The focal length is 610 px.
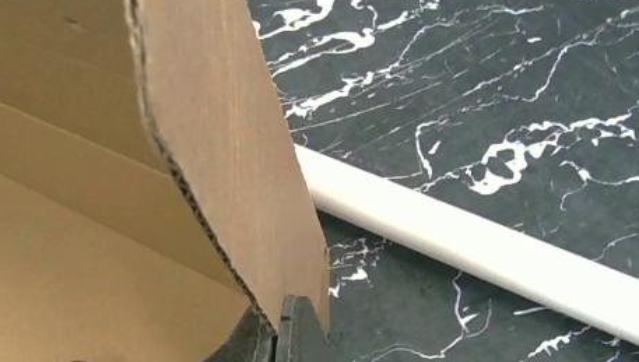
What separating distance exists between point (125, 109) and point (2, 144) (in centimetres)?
12.5

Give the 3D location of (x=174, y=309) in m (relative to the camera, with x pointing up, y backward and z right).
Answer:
(-0.057, -0.266, -0.065)

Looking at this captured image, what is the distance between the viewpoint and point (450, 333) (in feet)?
0.860

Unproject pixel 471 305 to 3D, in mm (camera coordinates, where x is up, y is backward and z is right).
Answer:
(-56, -271, 69)

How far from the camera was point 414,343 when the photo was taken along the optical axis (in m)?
0.260

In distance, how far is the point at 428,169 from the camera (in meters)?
0.322

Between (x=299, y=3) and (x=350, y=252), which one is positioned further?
(x=299, y=3)

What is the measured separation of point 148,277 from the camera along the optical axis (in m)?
0.275

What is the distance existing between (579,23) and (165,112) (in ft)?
1.247

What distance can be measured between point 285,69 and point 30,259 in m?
0.182

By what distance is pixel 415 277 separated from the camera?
280mm

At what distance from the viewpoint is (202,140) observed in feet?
0.302

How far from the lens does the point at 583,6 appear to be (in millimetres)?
409

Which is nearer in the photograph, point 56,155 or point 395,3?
point 56,155

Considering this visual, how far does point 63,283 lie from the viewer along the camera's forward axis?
0.274m

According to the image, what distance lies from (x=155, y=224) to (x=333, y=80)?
15.7cm

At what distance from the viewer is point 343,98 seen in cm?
35.7

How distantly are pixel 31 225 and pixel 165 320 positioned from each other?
0.088 meters

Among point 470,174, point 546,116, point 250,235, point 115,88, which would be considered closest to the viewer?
point 250,235

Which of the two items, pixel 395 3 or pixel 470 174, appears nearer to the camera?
pixel 470 174

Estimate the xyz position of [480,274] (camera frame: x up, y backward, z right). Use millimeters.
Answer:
(-41, -264, 70)

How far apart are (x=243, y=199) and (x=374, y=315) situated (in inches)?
6.71

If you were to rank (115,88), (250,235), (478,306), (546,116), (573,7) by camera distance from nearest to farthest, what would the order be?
(250,235)
(115,88)
(478,306)
(546,116)
(573,7)
